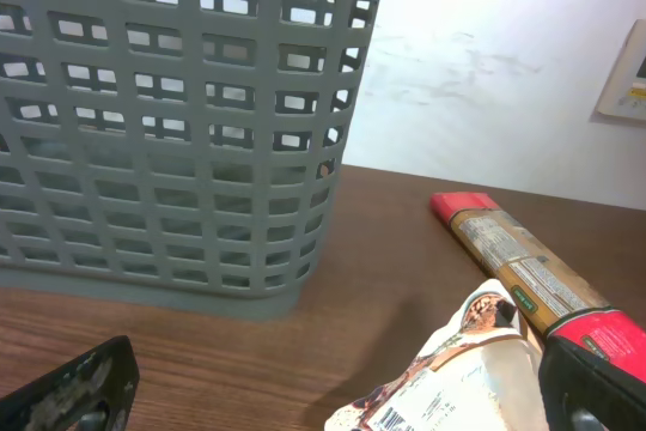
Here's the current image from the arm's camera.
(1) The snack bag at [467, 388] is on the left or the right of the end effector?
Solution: right
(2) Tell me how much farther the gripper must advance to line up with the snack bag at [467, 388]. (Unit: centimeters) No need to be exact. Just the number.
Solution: 9
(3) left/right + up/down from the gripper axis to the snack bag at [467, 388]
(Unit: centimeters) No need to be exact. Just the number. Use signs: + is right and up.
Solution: (7, -11)
